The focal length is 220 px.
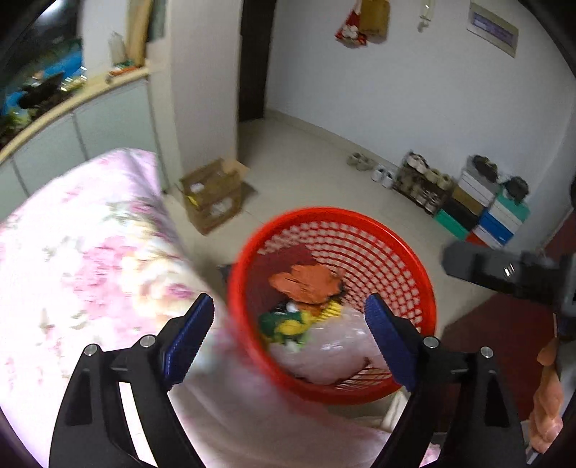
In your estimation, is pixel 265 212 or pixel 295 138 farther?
pixel 295 138

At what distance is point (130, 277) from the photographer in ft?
0.479

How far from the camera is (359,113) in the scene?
154.9 cm

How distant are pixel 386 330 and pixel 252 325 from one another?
10.6cm

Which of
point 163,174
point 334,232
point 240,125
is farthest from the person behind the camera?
point 240,125

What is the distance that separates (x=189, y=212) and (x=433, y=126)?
169.4 centimetres

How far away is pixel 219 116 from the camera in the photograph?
0.855 meters

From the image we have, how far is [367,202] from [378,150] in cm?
63.5

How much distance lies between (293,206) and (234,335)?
1121mm

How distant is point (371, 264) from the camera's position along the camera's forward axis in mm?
273

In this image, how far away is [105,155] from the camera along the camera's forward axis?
26.8 centimetres

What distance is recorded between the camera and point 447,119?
1.088 meters

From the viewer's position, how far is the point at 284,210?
1.215m

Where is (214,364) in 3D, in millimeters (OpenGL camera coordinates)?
(-46, -79, -120)

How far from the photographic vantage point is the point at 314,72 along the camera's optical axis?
152.6cm

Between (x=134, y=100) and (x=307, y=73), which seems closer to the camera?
(x=134, y=100)

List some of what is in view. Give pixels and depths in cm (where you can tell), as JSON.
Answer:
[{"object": "red mesh basket", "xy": [360, 230]}, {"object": "shoe rack", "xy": [421, 180], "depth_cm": 132.3}, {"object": "clear plastic bag", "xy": [335, 353]}, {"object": "open cardboard box", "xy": [212, 194], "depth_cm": 92.8}, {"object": "pink floral quilt", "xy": [83, 259]}]

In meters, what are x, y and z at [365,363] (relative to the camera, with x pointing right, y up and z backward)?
(0.076, -0.120, -0.182)
